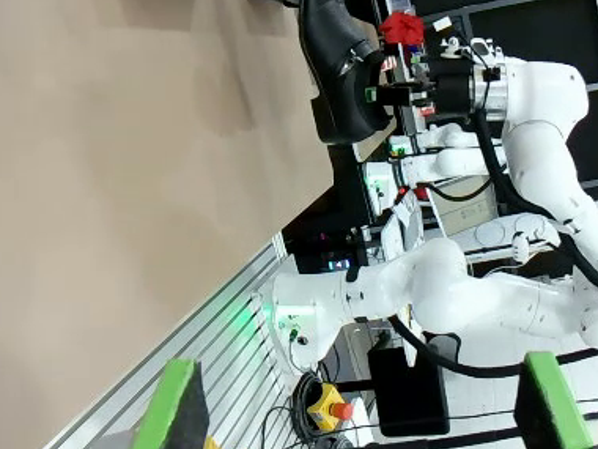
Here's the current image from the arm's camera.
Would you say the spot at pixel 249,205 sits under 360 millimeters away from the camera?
no
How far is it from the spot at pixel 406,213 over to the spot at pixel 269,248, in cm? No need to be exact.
roughly 176 centimeters
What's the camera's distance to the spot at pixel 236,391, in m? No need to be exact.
roughly 0.96 meters
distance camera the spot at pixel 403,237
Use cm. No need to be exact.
roughly 271 centimeters
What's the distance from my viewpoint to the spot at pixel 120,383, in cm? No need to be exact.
roughly 69 centimeters
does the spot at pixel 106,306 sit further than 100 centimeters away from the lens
no
